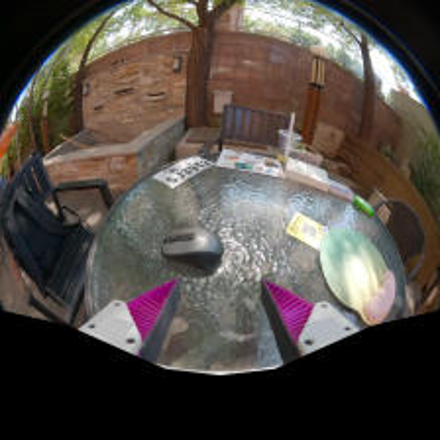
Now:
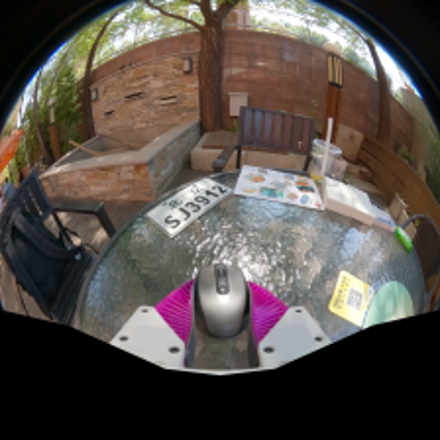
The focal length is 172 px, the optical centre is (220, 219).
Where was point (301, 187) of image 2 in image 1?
[267, 164]
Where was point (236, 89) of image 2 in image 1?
[222, 88]
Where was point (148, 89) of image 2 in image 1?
[137, 85]
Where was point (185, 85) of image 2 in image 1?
[173, 83]
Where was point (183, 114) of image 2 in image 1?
[169, 111]
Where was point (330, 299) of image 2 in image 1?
[287, 226]
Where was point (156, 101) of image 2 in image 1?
[144, 97]
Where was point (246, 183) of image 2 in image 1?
[224, 160]
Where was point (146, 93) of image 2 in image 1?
[135, 89]
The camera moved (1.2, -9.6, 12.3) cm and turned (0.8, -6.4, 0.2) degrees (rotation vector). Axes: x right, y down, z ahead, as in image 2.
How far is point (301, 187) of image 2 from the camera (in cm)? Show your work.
Match in image 1: (267, 164)
Lens distortion: too large to triangulate
Estimated depth ≈ 39.6 cm
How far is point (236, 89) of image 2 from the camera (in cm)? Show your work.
Match in image 1: (222, 88)
Lens distortion: too large to triangulate
Estimated depth ≈ 236.6 cm
